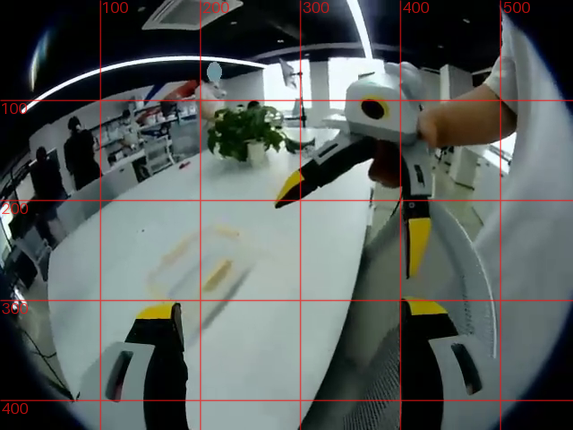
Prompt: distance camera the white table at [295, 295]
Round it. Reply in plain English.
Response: 29 centimetres.

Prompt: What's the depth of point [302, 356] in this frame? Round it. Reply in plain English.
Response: Roughly 21 centimetres.

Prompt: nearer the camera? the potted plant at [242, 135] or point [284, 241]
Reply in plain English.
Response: Point [284, 241] sits closer.

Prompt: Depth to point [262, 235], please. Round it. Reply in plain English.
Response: 43 centimetres, roughly.

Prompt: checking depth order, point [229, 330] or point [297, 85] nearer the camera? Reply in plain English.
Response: Pretty sure it's point [229, 330].

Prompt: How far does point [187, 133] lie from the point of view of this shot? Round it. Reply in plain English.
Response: The camera is 230 centimetres from point [187, 133].

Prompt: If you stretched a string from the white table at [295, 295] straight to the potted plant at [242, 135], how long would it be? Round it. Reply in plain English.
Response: 68 centimetres

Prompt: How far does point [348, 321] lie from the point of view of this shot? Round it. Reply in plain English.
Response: Roughly 26 centimetres from the viewpoint.

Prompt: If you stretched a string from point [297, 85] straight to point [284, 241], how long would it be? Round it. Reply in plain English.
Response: About 240 centimetres, straight-line.

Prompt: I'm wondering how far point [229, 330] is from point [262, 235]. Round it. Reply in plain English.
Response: Close to 24 centimetres.

